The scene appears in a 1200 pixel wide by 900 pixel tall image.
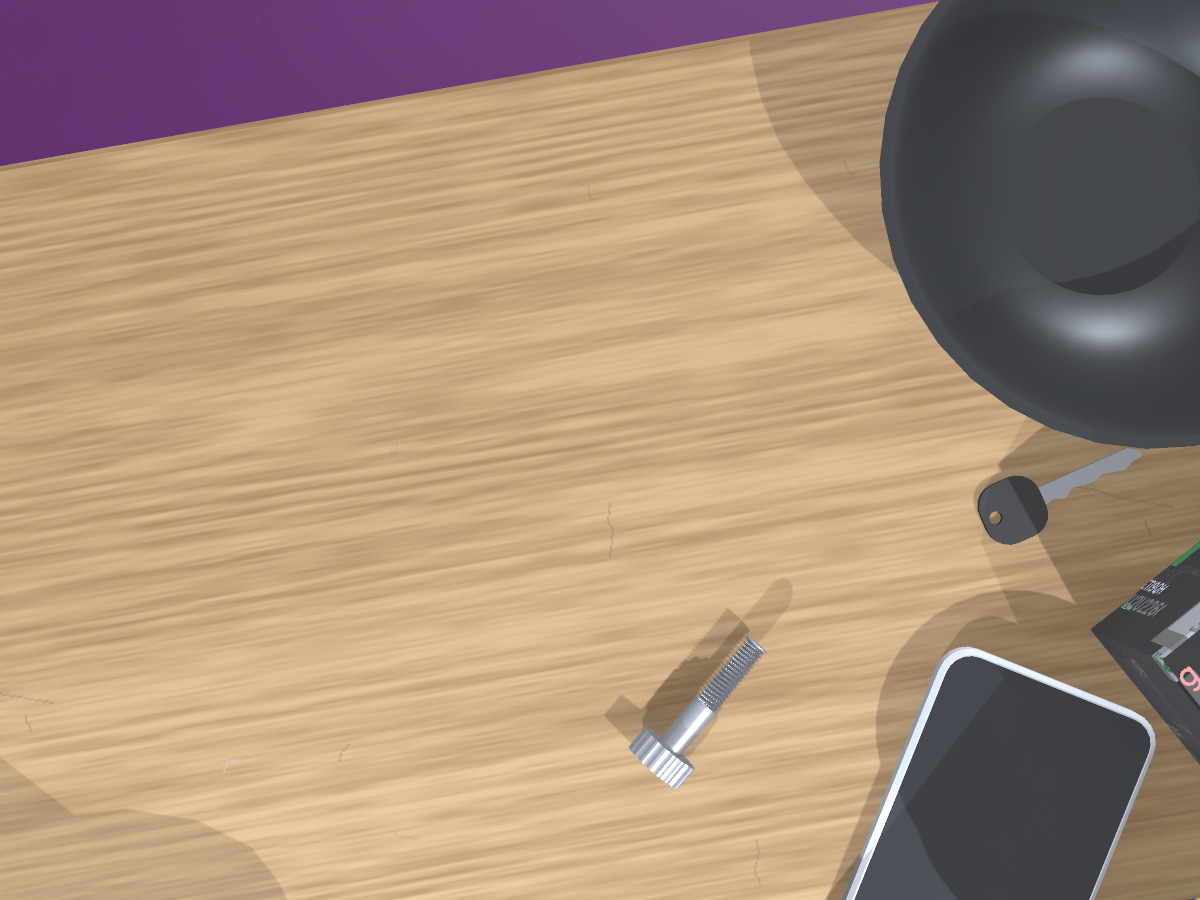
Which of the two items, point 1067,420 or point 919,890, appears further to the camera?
point 919,890

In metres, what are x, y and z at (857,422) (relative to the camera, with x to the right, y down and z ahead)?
(0.078, -0.008, 0.575)

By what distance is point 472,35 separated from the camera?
130.0 cm

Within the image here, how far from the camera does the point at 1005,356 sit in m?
0.550

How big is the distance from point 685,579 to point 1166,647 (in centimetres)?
14.3

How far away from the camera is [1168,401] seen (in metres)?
0.543

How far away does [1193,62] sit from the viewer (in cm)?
56.2

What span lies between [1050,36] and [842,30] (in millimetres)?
61

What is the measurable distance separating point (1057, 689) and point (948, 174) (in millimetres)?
156

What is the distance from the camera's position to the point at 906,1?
4.265 ft

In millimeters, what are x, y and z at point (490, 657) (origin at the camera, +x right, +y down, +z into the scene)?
(-33, 63, 577)

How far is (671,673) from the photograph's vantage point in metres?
0.577

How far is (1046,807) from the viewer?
569 mm

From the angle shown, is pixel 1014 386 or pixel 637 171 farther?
pixel 637 171

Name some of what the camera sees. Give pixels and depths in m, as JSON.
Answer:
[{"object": "bolt", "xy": [693, 720], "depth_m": 0.564}]

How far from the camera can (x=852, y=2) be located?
1.300m

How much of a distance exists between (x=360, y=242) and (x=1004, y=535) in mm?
213
